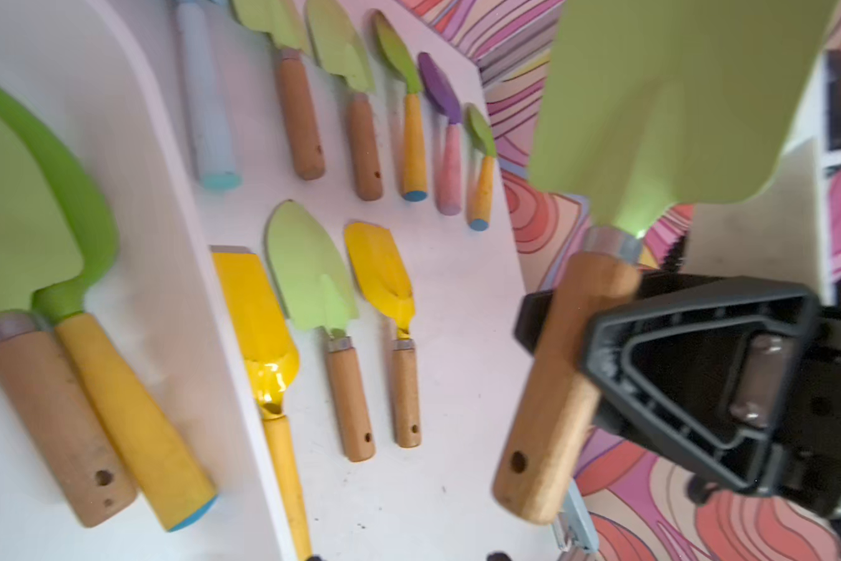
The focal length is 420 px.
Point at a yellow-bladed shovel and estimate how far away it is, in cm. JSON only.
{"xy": [380, 272], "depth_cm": 35.4}
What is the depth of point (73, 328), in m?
0.183
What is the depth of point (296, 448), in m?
0.286
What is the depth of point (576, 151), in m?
0.148
